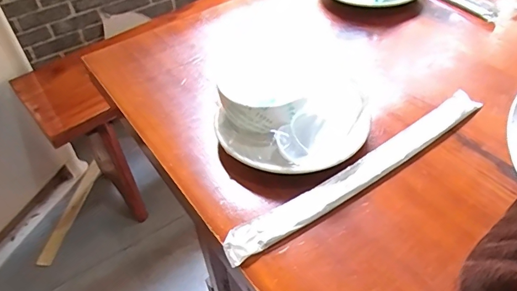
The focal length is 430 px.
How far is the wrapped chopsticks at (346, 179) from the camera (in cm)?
39.1
